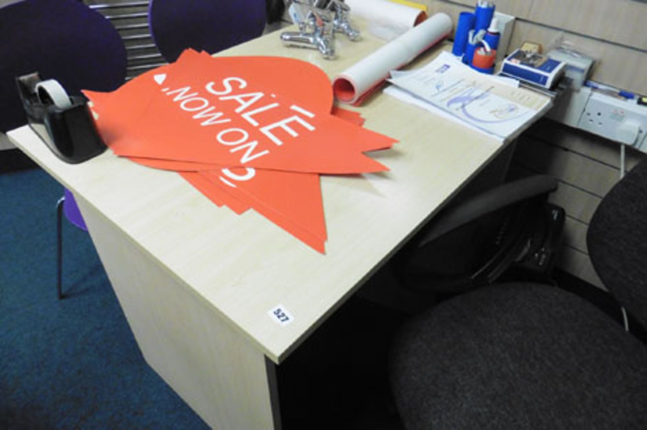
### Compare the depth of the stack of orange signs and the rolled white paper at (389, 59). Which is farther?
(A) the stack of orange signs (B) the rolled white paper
(B)

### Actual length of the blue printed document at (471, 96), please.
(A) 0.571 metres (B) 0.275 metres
(B)

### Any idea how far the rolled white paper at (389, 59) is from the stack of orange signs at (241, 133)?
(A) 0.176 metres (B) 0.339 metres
(B)

